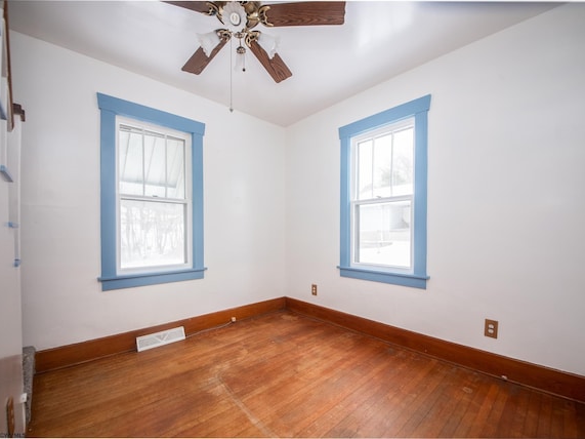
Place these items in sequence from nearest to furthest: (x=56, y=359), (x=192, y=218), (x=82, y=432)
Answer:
(x=82, y=432), (x=56, y=359), (x=192, y=218)

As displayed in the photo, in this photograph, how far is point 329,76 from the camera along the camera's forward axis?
7.97ft

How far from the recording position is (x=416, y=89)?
231 centimetres

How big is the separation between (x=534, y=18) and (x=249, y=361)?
11.1ft

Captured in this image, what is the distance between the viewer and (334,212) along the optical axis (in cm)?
299

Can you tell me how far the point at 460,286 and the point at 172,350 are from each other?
103 inches

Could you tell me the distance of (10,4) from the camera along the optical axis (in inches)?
62.8

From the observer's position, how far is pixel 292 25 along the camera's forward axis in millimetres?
1566

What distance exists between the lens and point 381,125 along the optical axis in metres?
2.57

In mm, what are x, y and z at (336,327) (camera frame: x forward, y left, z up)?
(2806, -511, -1257)

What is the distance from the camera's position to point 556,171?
1.64 meters

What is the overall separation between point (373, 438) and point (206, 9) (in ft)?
8.57

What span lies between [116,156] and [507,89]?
3.34 meters

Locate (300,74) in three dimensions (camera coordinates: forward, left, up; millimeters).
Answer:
(2381, -80, 1432)

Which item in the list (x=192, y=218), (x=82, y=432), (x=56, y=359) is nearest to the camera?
(x=82, y=432)

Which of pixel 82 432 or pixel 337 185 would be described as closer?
pixel 82 432

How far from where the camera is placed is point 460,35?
1.91m

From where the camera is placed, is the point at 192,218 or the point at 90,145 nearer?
the point at 90,145

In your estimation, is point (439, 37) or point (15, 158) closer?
point (15, 158)

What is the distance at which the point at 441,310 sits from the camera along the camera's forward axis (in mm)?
2120

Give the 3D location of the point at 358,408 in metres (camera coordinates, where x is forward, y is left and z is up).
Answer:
(1.52, -0.41, -1.19)

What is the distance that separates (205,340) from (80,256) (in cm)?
137

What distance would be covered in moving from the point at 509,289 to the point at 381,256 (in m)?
1.06
